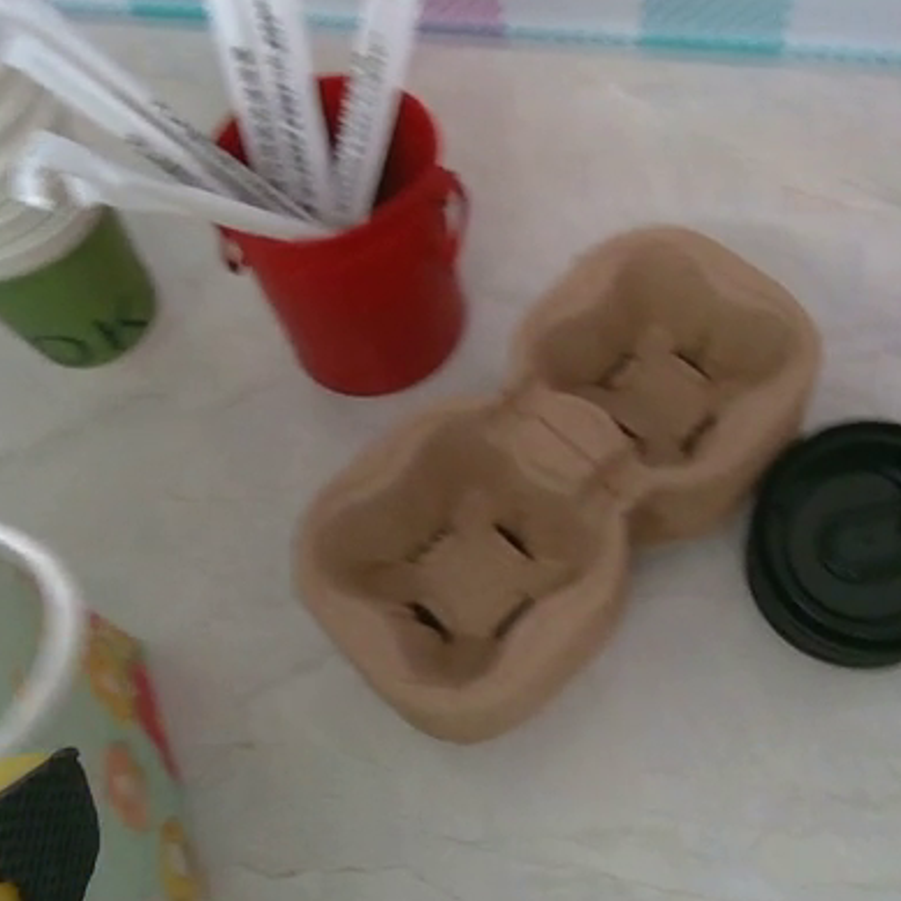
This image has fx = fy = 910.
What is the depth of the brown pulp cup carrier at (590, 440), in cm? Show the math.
Physical size ≈ 21.3 cm
Edges: (360, 671), (759, 272)
Size in pixels = √((759 - 360)² + (671 - 272)²) = 564 px
Distance = focal length × physical size / size in pixels = 910 × 21.3 / 564 = 34.4 cm
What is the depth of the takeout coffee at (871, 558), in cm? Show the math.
Physical size ≈ 9.4 cm
Edges: (853, 665), (894, 423)
Size in pixels = √((894 - 853)² + (665 - 423)²) = 245 px
Distance = focal length × physical size / size in pixels = 910 × 9.4 / 245 = 34.9 cm
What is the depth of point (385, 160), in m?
0.409
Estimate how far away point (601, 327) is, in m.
0.373
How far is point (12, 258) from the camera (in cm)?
36.7
